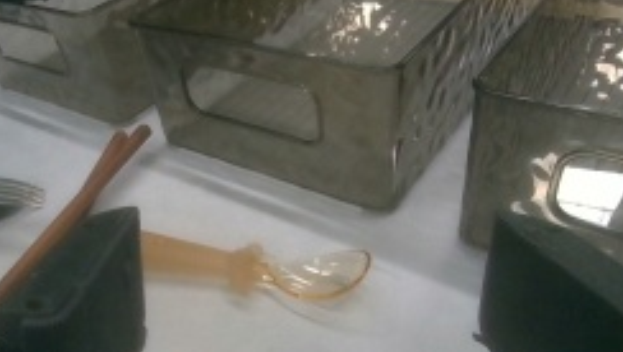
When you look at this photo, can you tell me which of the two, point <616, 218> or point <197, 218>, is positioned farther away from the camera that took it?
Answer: Point <197, 218>
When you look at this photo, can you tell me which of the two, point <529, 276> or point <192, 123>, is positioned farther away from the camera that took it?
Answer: Point <192, 123>
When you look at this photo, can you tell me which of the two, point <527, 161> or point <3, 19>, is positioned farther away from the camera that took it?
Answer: Point <3, 19>
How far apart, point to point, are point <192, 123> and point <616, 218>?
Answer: 8.1 inches
